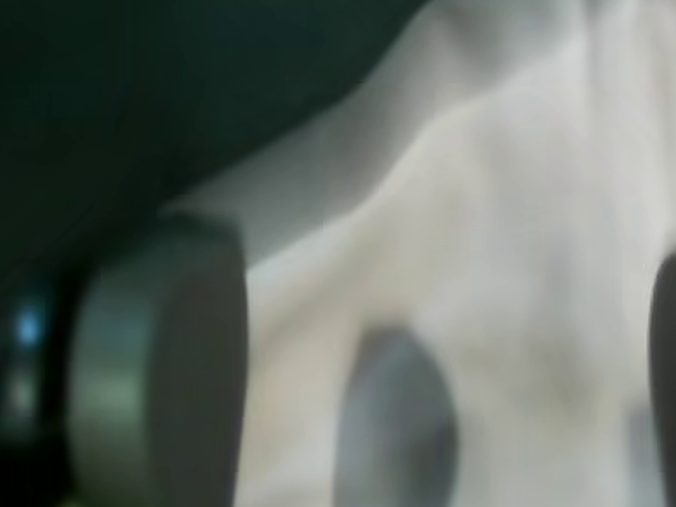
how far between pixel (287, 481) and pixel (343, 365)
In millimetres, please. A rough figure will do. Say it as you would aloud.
twenty-six millimetres
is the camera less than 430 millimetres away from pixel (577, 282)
yes
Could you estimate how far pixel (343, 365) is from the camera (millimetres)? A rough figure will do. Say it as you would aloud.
one hundred eighty-four millimetres
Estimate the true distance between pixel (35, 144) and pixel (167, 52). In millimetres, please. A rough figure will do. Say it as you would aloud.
thirty-two millimetres
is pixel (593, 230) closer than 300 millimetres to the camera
yes
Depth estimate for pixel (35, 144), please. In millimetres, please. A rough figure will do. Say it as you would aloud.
two hundred millimetres
